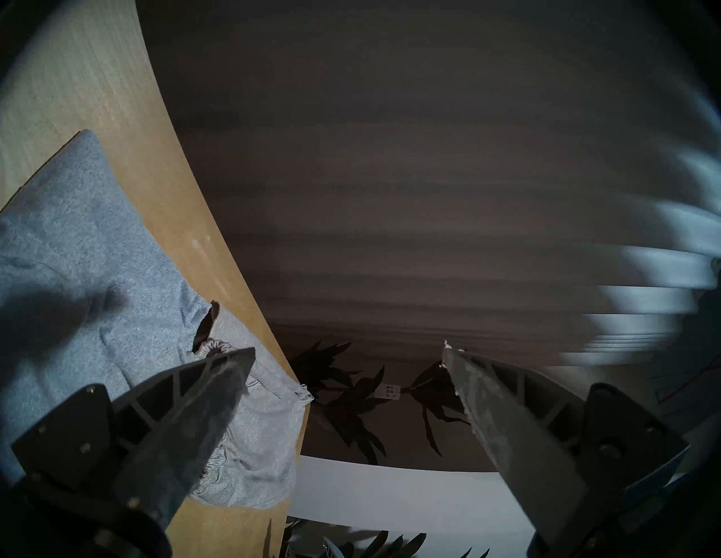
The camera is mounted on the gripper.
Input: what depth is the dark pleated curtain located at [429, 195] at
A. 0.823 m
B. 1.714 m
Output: A
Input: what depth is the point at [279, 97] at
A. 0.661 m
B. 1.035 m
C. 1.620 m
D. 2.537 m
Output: A
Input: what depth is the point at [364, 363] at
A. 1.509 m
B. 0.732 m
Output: A
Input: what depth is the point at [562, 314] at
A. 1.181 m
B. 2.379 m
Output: A
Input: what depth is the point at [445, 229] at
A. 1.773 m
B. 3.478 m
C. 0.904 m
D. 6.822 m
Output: C
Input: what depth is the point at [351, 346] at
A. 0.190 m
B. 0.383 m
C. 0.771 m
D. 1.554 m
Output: D
